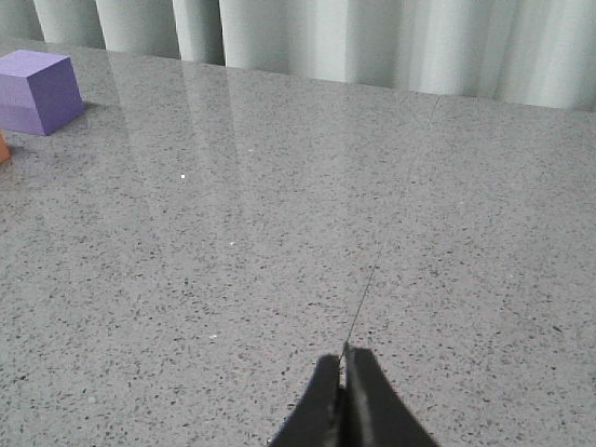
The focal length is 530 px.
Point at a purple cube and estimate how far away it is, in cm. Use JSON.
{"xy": [36, 89], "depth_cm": 50.2}
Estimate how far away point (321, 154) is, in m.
0.510
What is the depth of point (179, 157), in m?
0.500
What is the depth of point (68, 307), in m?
0.342
